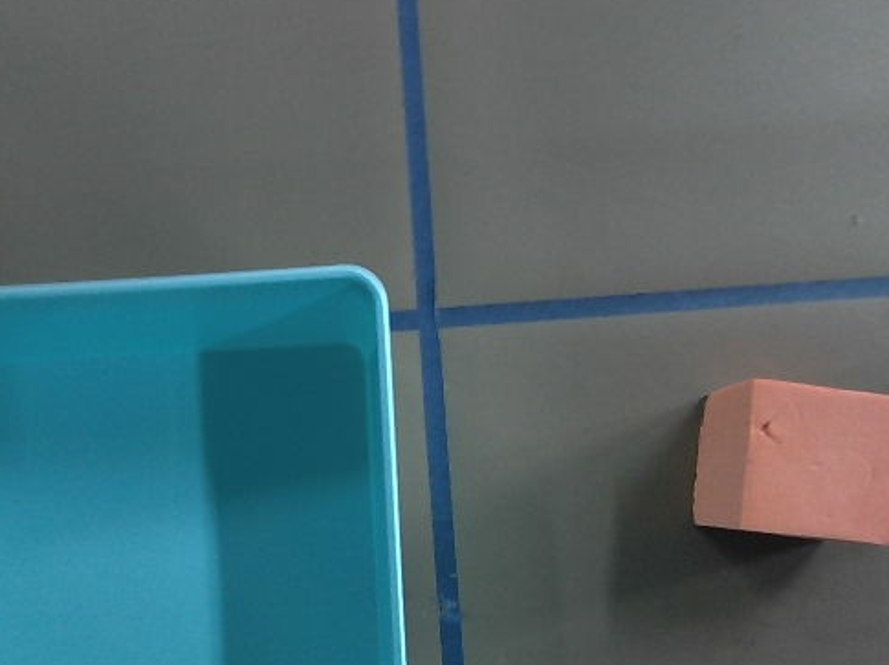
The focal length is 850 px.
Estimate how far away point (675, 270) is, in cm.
40.3
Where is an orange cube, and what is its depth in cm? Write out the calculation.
Position in the image: (800, 458)
Edge pixels: (793, 535), (810, 386)
Size in pixels = √((810 - 793)² + (535 - 386)²) = 150 px
Real size ≈ 6.0 cm
Distance = focal length × real size / size in pixels = 850 × 6.0 / 150 = 34.0 cm
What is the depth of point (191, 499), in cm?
39.2
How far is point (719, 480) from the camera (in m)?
0.366
